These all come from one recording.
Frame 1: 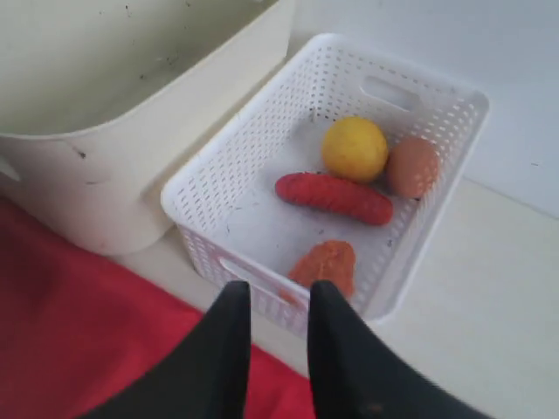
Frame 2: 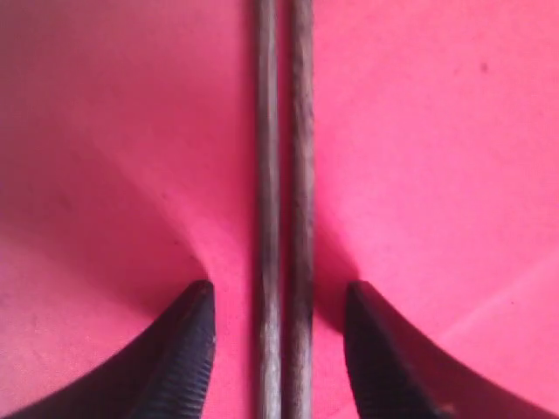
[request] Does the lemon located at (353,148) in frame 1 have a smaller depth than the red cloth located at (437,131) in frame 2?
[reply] No
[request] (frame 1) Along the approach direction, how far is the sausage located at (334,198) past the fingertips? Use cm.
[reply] 20.9 centimetres
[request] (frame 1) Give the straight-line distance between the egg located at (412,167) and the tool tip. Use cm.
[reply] 25.0 centimetres
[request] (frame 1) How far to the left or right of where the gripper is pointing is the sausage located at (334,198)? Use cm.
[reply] Right by 4.7 centimetres
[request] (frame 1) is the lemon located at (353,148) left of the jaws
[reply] No
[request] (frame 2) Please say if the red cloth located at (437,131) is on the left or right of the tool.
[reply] Right
